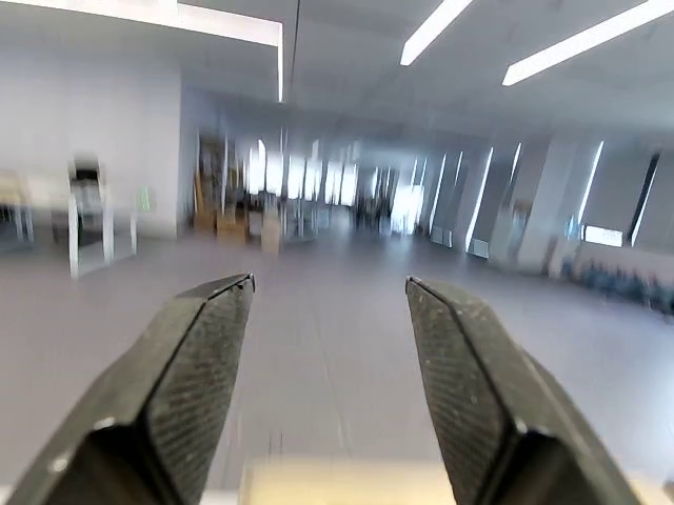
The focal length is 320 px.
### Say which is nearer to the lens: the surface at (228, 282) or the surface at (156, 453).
the surface at (156, 453)

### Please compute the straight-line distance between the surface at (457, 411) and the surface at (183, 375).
around 2.1 in

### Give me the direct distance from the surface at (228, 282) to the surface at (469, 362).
around 2.4 in

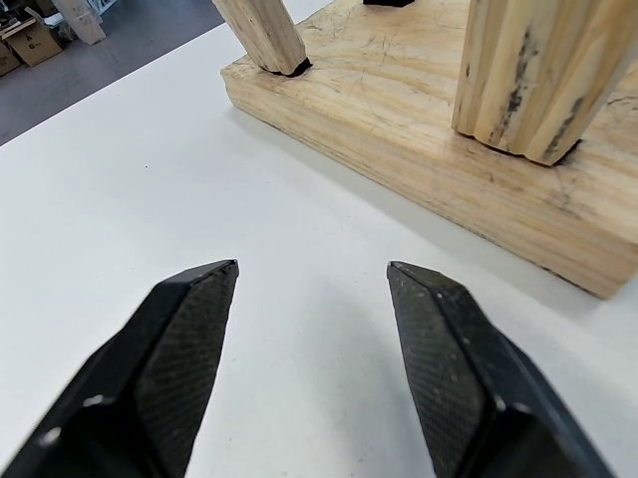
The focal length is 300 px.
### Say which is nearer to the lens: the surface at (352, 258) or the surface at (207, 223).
the surface at (352, 258)

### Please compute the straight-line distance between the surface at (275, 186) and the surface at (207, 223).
around 1.8 in

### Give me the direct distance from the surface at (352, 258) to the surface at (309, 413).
around 2.5 in

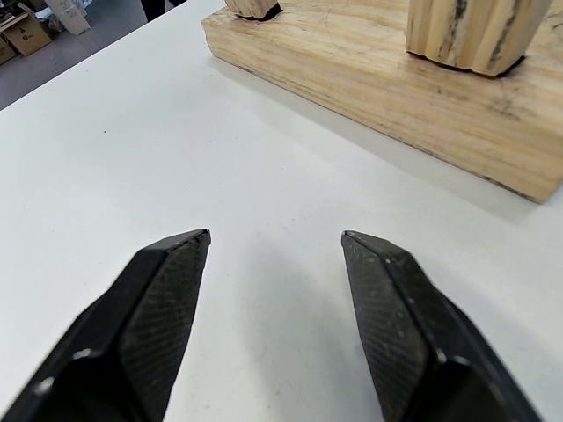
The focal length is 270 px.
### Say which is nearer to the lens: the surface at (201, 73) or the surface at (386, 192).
the surface at (386, 192)

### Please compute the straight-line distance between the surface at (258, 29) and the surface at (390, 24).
around 3.5 in

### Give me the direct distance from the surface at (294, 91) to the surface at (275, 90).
around 0.7 in

